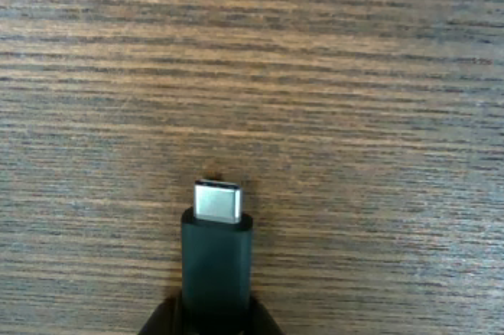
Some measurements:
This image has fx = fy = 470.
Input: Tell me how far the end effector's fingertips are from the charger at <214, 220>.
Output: approx 2.8 centimetres
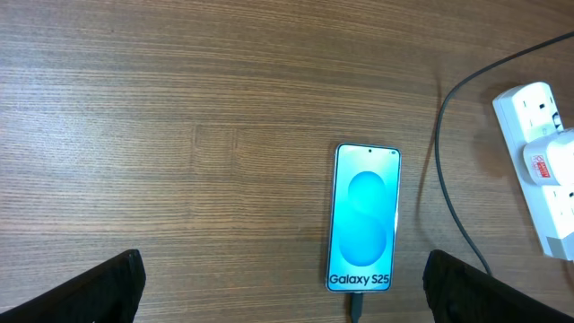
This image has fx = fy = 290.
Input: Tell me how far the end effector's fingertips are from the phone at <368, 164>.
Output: approx 21.4 centimetres
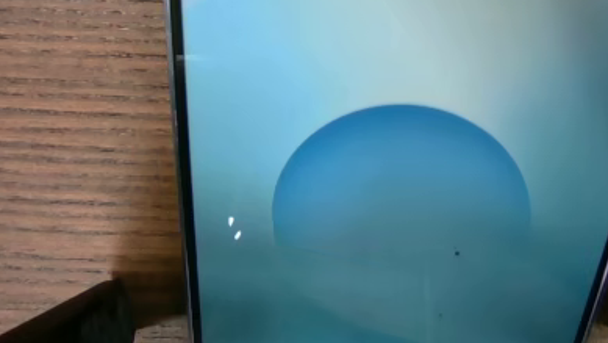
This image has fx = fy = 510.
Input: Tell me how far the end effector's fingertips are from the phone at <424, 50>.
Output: approx 5.1 centimetres
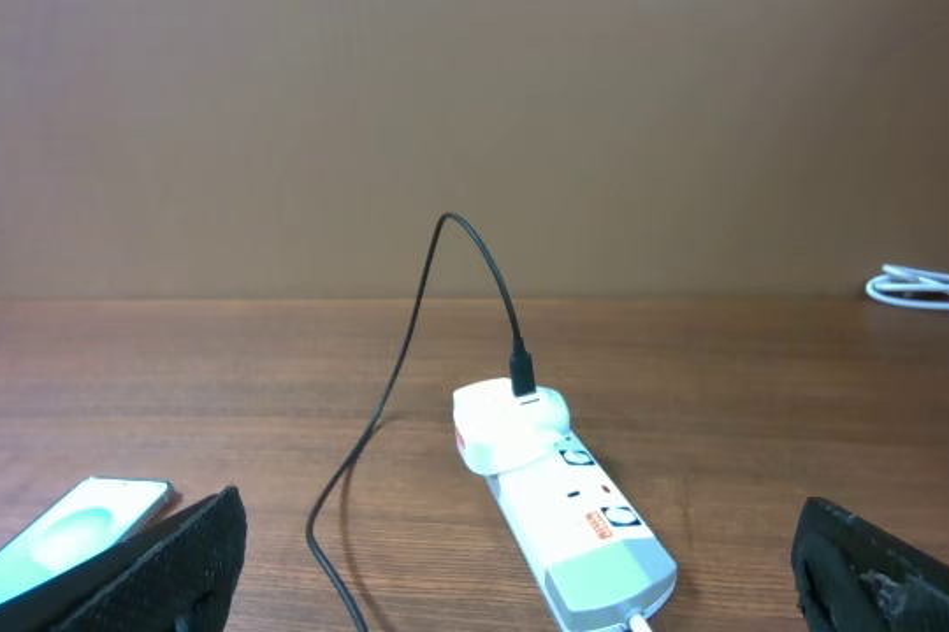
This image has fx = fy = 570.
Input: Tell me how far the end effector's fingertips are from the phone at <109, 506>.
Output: approx 37.6 centimetres
